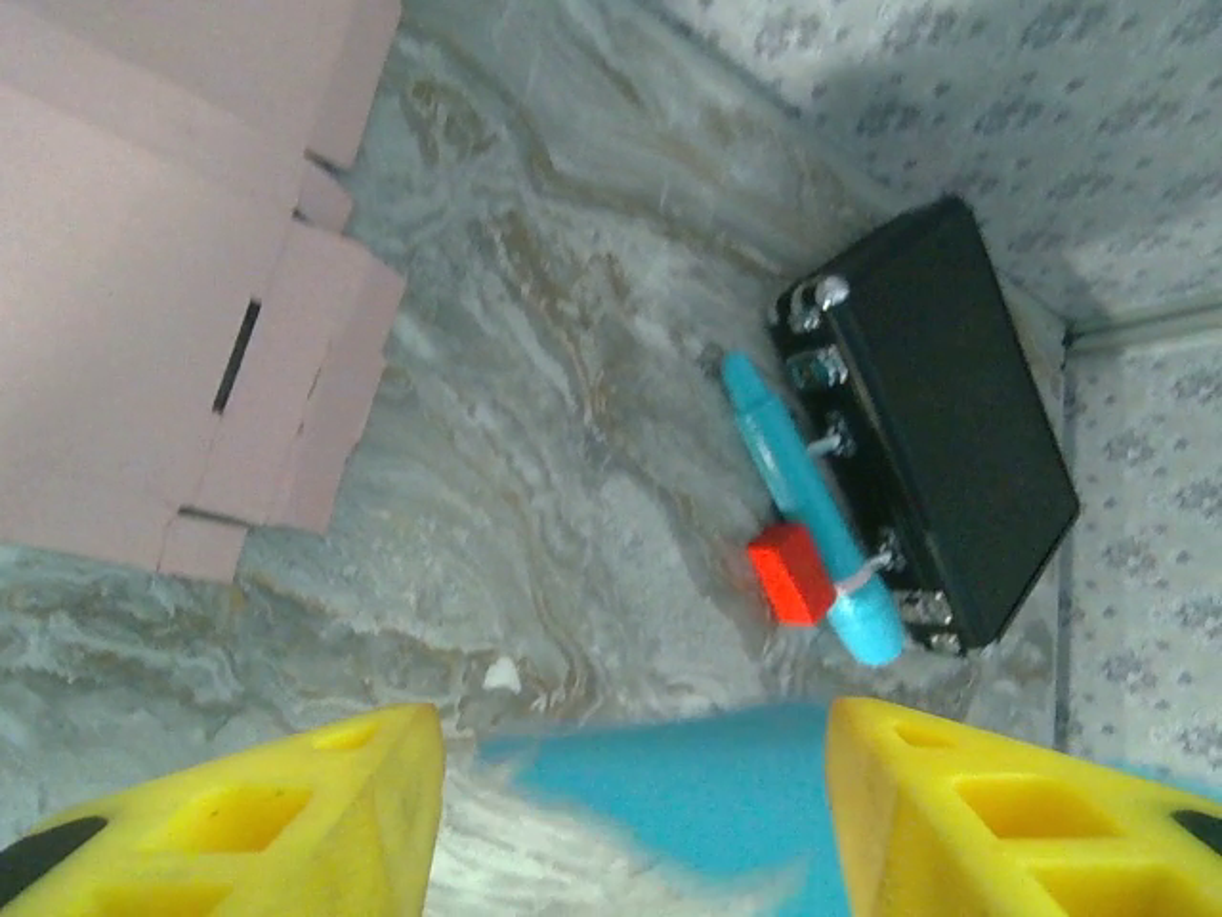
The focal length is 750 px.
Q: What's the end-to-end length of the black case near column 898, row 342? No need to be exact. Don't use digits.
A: thirty centimetres
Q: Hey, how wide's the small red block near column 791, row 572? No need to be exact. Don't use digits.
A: four centimetres
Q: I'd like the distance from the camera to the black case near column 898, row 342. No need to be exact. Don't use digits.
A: fifty centimetres
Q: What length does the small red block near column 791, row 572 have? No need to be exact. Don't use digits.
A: seven centimetres
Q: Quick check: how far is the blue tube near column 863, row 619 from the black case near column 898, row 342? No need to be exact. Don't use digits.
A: nineteen centimetres
